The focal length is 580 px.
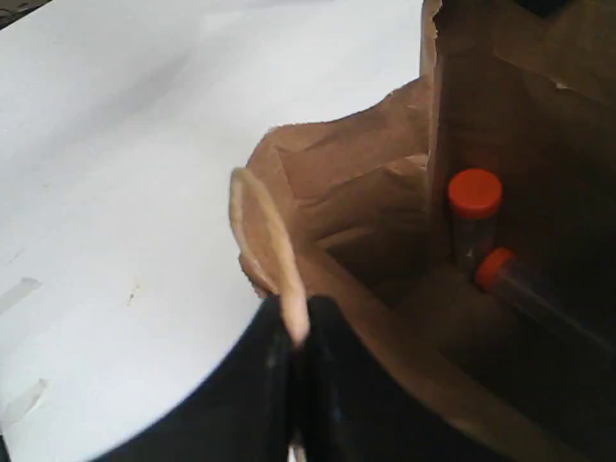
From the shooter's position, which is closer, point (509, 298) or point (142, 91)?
point (509, 298)

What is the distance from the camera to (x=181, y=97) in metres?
0.645

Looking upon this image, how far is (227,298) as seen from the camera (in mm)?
487

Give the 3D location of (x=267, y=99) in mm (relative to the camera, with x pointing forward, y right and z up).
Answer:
(610, -43, 139)

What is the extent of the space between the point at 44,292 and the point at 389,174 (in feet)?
1.241

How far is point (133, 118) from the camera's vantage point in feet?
2.114

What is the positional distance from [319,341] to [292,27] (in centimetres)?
62.6

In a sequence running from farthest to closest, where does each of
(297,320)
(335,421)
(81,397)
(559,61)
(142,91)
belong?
1. (142,91)
2. (81,397)
3. (559,61)
4. (297,320)
5. (335,421)

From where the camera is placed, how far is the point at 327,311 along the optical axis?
10.8cm

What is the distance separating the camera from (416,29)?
0.615m

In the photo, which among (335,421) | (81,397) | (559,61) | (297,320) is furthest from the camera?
(81,397)

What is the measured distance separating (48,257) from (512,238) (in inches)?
16.44

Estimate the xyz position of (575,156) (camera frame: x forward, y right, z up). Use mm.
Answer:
(320, 145, 41)

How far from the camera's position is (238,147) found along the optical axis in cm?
58.1

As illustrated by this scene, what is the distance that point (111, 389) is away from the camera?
0.466 meters

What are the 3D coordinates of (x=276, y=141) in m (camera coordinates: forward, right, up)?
(0.249, -0.013, 0.038)

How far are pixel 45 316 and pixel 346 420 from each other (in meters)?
0.511

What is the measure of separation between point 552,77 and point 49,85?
2.036ft

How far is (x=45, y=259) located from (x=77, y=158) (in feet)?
0.415

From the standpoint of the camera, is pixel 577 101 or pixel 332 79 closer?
pixel 577 101

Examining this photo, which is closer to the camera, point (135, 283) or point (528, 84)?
point (528, 84)

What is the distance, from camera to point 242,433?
0.221 feet

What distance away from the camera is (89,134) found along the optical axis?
64.6cm
